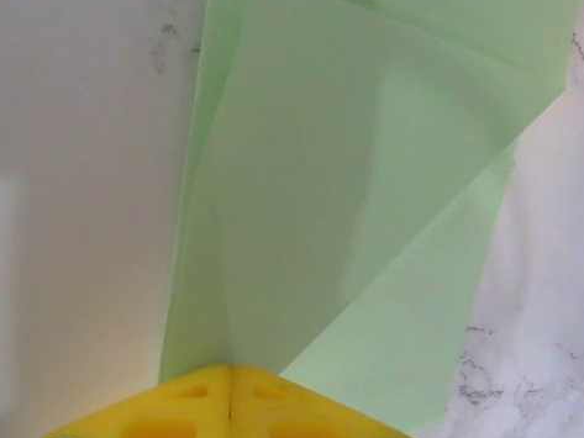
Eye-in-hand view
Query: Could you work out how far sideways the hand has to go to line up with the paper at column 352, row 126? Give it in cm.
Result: 2.3 to the right
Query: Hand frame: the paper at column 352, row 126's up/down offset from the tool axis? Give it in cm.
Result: 4.6 up
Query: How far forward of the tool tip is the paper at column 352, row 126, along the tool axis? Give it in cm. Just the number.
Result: 2.5
